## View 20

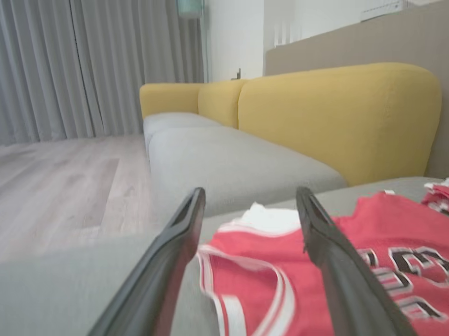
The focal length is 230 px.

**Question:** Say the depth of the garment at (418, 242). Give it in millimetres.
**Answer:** 252 millimeters

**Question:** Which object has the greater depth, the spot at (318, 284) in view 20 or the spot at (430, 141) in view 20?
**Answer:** the spot at (430, 141) in view 20

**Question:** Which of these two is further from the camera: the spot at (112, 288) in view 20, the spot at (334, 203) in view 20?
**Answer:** the spot at (334, 203) in view 20

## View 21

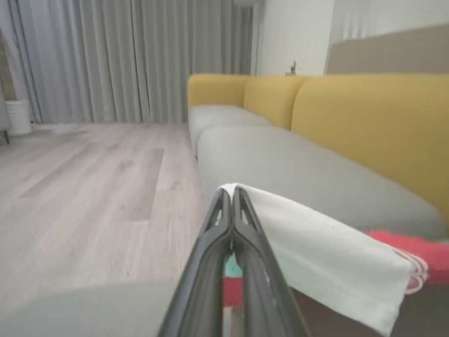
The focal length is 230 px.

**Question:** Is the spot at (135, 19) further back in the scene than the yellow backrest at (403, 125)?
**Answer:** yes

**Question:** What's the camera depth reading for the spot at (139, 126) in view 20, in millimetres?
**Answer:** 3469 millimeters

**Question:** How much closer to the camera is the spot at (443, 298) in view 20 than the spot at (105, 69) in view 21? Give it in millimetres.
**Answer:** 2924 millimeters

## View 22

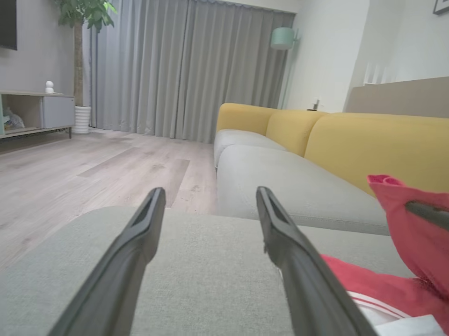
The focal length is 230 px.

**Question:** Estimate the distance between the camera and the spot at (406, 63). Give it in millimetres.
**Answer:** 1656 millimeters

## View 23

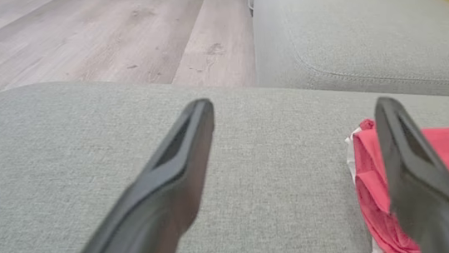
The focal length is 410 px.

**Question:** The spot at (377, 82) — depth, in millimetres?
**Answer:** 600 millimeters

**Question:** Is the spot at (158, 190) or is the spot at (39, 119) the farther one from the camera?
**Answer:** the spot at (39, 119)

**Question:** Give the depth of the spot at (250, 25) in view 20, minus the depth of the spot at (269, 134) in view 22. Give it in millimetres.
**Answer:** -735 millimeters

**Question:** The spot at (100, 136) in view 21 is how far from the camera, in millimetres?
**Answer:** 2592 millimeters

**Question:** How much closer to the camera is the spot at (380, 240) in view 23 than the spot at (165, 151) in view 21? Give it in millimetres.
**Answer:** 1897 millimeters

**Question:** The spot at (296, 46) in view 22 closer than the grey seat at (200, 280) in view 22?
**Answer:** no

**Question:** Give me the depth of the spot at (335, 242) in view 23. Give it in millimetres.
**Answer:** 246 millimeters

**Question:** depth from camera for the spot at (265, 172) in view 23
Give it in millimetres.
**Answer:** 306 millimeters

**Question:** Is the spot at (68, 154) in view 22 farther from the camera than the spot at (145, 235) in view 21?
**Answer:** yes

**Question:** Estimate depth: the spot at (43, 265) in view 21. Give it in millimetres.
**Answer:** 811 millimeters

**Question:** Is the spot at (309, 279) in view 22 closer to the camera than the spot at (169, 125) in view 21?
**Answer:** yes

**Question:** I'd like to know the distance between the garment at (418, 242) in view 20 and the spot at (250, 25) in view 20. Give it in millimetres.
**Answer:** 2148 millimeters

